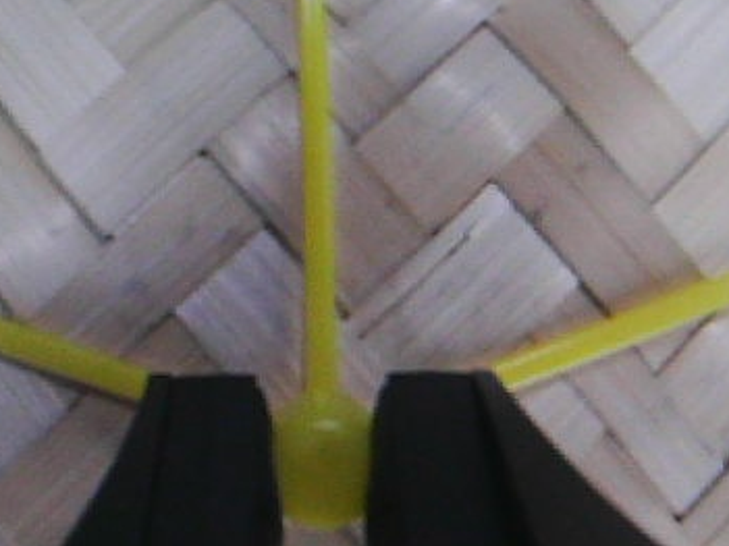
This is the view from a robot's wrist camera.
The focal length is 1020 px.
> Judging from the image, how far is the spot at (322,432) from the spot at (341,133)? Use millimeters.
44
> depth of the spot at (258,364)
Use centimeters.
13.9
